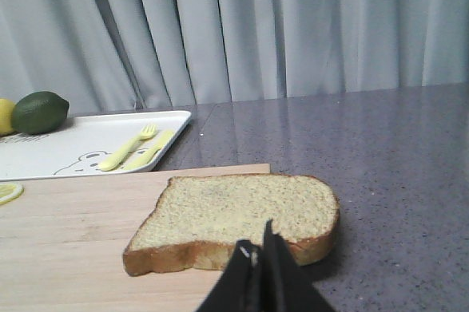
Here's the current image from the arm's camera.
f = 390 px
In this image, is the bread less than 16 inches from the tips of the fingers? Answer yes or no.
Yes.
